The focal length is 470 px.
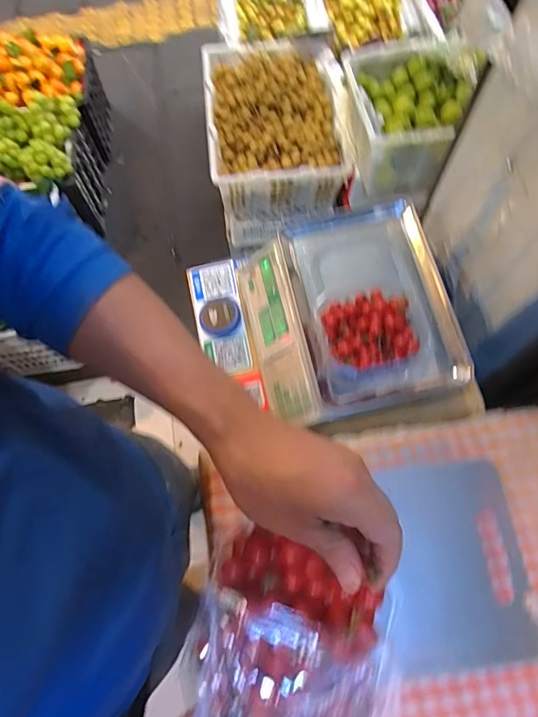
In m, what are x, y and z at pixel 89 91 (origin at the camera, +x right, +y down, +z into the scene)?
(-0.652, -0.971, 1.709)

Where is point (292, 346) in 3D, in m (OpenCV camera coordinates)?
(0.041, -0.020, 0.815)

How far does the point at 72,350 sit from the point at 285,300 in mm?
510

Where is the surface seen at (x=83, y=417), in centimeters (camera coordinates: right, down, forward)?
(-18.3, 5.8, 46.2)

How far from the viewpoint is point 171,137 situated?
200.0 cm

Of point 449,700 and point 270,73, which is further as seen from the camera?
point 270,73

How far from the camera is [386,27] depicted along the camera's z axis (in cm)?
159.9

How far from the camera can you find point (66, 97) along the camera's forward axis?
5.062ft

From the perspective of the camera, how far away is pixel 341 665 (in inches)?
12.90

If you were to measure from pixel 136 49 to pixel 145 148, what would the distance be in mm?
503

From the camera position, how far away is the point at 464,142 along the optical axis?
83.7 cm

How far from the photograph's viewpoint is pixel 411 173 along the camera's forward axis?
1.116 meters

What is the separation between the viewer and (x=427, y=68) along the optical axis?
1106 millimetres

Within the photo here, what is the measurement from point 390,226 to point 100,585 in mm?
688

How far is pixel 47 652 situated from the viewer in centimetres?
28.1

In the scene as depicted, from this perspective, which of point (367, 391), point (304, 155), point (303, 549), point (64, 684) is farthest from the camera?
point (304, 155)

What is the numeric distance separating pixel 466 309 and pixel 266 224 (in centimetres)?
61.1

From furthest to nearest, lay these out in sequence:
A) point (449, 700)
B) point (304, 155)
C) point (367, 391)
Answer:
point (304, 155)
point (367, 391)
point (449, 700)

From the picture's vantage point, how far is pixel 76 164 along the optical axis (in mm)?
1540

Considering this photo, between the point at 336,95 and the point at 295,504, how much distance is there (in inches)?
50.88

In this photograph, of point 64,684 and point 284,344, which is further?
point 284,344

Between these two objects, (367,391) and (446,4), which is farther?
(446,4)

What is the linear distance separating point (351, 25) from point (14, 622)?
1902mm
